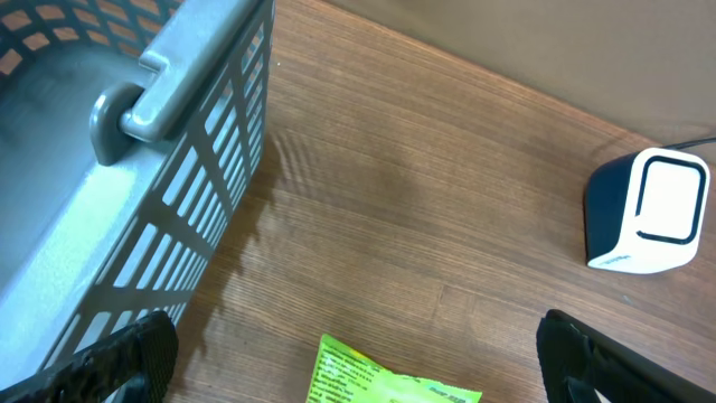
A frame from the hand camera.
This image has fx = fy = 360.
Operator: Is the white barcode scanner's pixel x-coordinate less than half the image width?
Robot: no
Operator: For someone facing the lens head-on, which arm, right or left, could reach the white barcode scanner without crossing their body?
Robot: left
